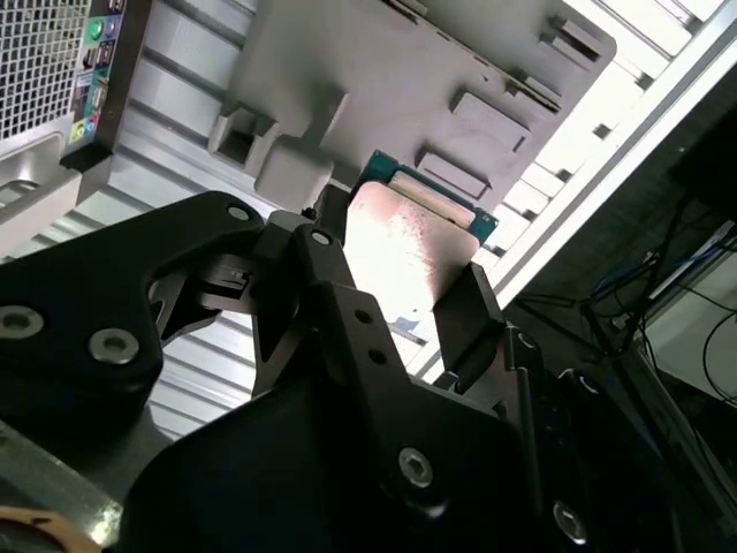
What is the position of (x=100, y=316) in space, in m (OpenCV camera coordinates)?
(-0.040, 0.007, 0.069)

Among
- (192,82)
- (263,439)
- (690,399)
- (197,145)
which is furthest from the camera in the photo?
(690,399)

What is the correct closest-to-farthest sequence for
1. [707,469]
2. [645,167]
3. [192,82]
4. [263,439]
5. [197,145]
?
1. [263,439]
2. [192,82]
3. [197,145]
4. [707,469]
5. [645,167]

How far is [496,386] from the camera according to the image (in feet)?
0.352

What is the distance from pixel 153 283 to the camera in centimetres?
8.2

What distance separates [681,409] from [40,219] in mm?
1234

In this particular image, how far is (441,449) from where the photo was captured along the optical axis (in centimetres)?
7.1

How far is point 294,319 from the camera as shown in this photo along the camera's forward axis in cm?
9.9

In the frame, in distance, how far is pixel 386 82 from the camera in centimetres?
31.3

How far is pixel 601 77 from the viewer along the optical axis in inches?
12.18

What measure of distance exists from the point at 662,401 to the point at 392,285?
3.625 ft

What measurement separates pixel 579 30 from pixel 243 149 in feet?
0.748

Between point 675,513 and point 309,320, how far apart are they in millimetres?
78

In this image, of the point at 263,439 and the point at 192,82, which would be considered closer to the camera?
the point at 263,439

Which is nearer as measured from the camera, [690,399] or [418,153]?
[418,153]

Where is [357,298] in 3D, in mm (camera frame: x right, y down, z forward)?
(-2, 5, 94)

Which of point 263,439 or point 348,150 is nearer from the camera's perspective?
point 263,439

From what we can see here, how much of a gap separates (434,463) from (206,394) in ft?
1.585

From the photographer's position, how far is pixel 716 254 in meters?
1.150

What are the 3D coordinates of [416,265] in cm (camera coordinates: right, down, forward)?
(1.6, -0.2, 14.9)

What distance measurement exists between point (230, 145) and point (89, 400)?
283mm

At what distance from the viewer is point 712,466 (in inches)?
39.08

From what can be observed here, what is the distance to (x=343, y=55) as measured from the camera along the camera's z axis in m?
0.305
